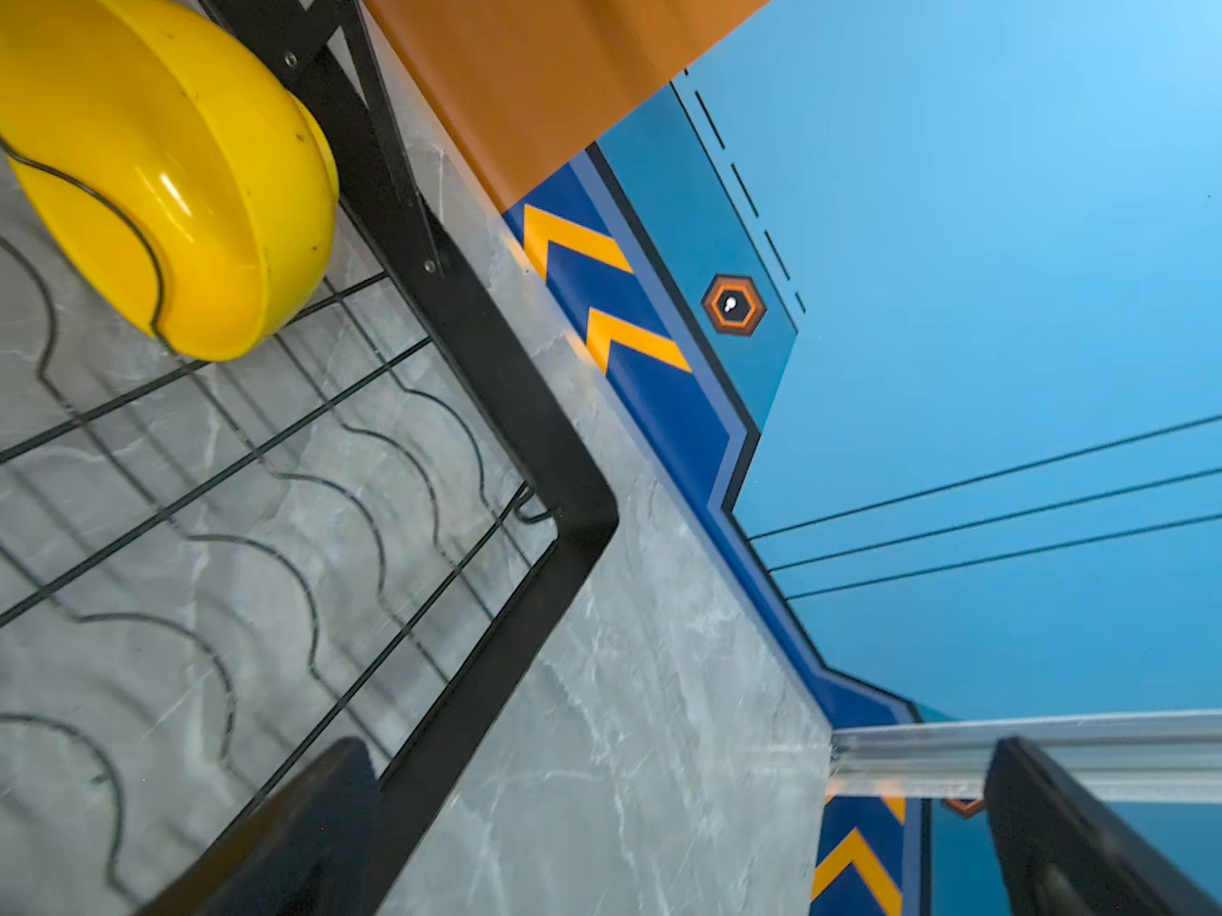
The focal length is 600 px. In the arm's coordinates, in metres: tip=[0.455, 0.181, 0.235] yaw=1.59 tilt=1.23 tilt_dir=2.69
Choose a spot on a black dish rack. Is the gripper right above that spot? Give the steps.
Black dish rack: pixel (215, 586)
Spot straight below the gripper: (193, 789)
Offset right in the image: about -0.016 m, ignoring height (the point only appears right of the landing spot because of the viewpoint)
Offset up in the image: about 0.062 m
Image right, in the arm's axes = (cos(yaw), sin(yaw)) = (cos(1.59), sin(1.59)) = (-0.019, 1.000)
Image up, in the arm's axes = (-sin(yaw), cos(yaw)) = (-1.000, -0.019)
Move = offset right * image right + offset up * image up = -0.016 * (-0.019, 1.000) + 0.062 * (-1.000, -0.019) = (-0.062, -0.017) m
Target = tip + move = (0.455, 0.181) + (-0.062, -0.017) = (0.393, 0.164) m
Distance to move = sqrt((-0.062)^2 + (-0.017)^2) = 0.064 m
Lined up (within 0.02 m)? 0.064 >= 0.02, so no
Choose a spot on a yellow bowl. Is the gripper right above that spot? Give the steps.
Yellow bowl: pixel (126, 95)
Spot straight below the gripper: (193, 789)
Offset right in the image: about -0.102 m
Offset up in the image: about 0.194 m
Image right, in the arm's axes = (cos(yaw), sin(yaw)) = (cos(1.59), sin(1.59)) = (-0.019, 1.000)
Image up, in the arm's axes = (-sin(yaw), cos(yaw)) = (-1.000, -0.019)
Move = offset right * image right + offset up * image up = -0.102 * (-0.019, 1.000) + 0.194 * (-1.000, -0.019) = (-0.192, -0.106) m
Target = tip + move = (0.455, 0.181) + (-0.192, -0.106) = (0.263, 0.075) m
Distance to move = sqrt((-0.192)^2 + (-0.106)^2) = 0.219 m
Lined up (within 0.02 m)? 0.219 >= 0.02, so no
